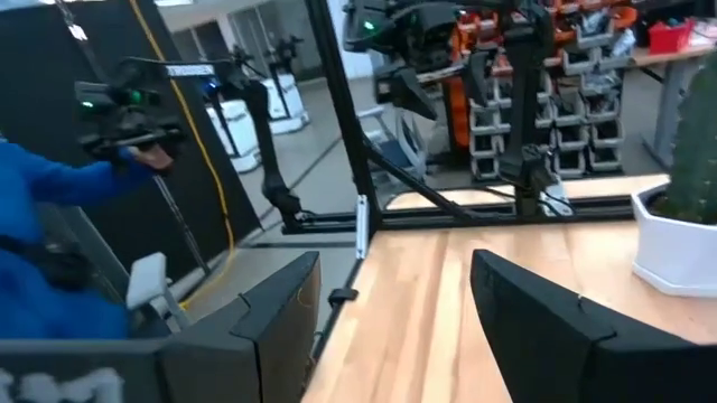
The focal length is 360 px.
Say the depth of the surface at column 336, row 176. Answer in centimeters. 354.1cm
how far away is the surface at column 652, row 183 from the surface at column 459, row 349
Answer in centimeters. 62.9cm
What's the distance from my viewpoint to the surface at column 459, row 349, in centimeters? 56.5cm
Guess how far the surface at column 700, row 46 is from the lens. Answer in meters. 1.841m
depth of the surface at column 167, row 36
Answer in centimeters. 219.9cm
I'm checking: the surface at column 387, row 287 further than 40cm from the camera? yep
